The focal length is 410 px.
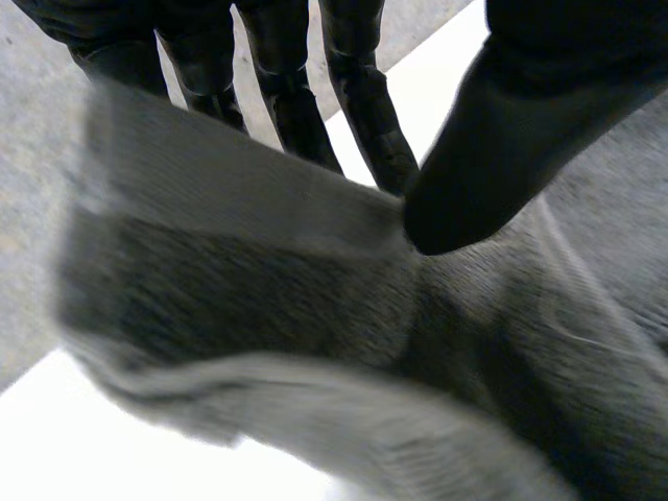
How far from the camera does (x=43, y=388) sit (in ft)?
1.639

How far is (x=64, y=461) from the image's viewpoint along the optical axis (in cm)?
36.6

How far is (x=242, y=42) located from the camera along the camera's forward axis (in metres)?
0.612

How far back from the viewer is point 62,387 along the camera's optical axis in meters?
0.476

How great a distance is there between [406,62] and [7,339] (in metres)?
0.753

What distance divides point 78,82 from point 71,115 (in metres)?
0.042

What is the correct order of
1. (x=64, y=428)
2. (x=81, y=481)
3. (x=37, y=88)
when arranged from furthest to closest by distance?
(x=37, y=88) > (x=64, y=428) > (x=81, y=481)

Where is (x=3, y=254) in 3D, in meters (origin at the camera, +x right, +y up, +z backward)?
(-0.434, 0.000, -0.531)

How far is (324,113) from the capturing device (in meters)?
0.701

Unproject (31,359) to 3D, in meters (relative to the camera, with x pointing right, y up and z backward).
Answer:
(-0.429, -0.150, -0.575)

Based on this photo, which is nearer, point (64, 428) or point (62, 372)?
point (64, 428)

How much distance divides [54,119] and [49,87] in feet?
0.127

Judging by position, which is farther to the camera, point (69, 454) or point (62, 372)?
point (62, 372)

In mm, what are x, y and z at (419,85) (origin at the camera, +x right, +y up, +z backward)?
(124, 250, -603)

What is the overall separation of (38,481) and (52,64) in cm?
47.3

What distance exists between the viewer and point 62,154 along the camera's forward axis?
53.6 centimetres

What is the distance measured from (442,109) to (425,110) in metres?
0.028

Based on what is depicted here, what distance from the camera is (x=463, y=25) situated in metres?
0.700

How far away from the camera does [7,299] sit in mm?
545

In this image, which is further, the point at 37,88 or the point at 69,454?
the point at 37,88

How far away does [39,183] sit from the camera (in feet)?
1.742

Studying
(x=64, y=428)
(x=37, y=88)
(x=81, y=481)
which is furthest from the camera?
(x=37, y=88)

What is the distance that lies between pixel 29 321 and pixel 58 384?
5.32 inches
